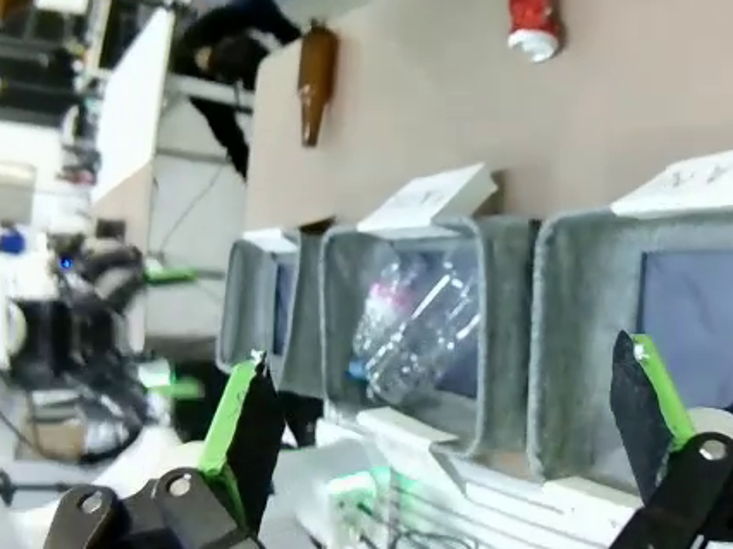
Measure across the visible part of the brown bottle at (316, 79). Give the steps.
Physical size ~ 19.3 cm
Endpoints: (311, 145), (321, 23)
Apparent size = sqrt((321 - 311)**2 + (145 - 23)**2) = 122 px
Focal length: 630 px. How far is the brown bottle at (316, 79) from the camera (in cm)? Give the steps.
Distance = focal length * physical size / apparent size = 630 * 19.3 / 122 = 99.7 cm
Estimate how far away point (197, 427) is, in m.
2.01
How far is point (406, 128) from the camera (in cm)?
80.3
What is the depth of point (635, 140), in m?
0.53
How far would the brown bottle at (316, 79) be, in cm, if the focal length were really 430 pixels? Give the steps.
Distance = focal length * physical size / apparent size = 430 * 19.3 / 122 = 68.0 cm
